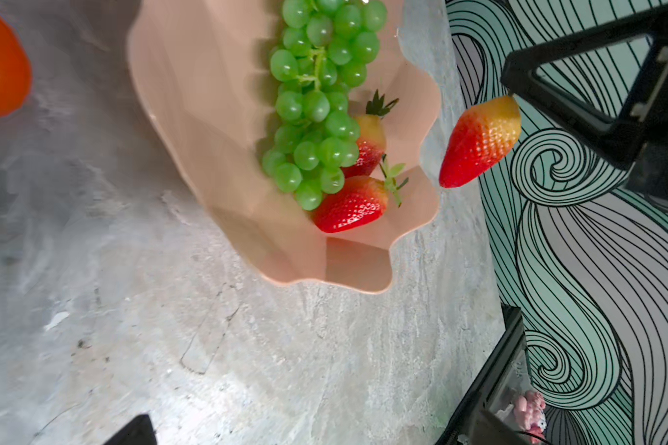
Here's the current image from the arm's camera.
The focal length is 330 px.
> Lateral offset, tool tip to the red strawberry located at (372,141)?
right: 46 mm
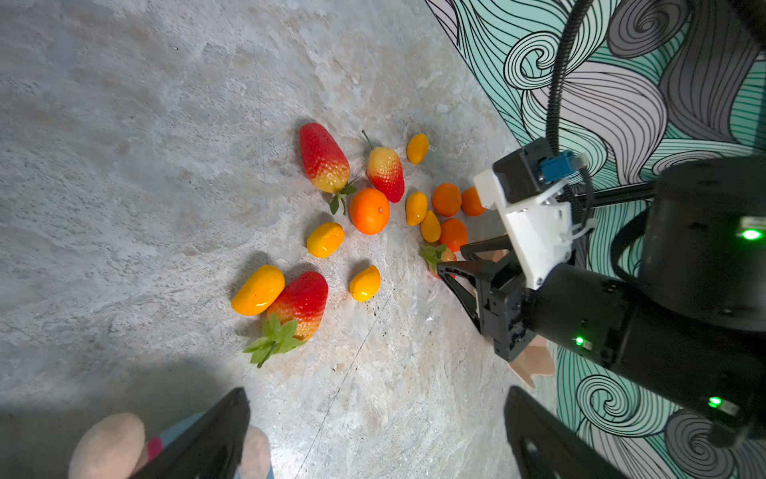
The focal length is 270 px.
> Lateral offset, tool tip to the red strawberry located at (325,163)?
left: 43 mm
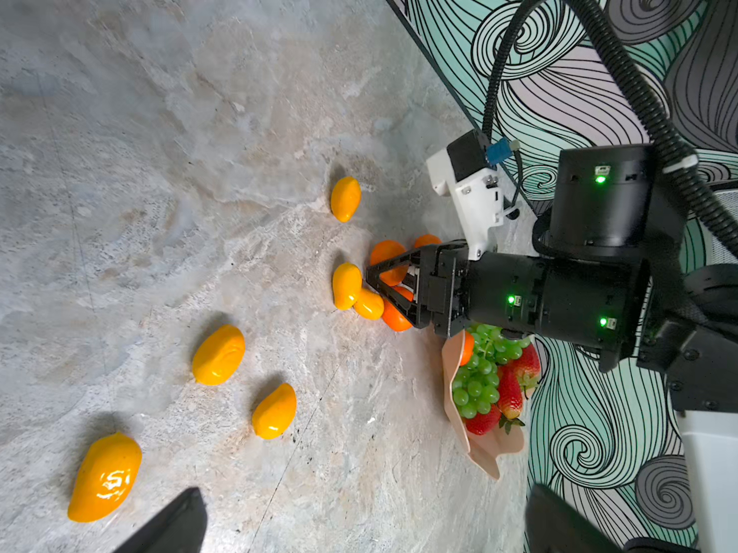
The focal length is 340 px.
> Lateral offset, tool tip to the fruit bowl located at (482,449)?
right: 152 mm
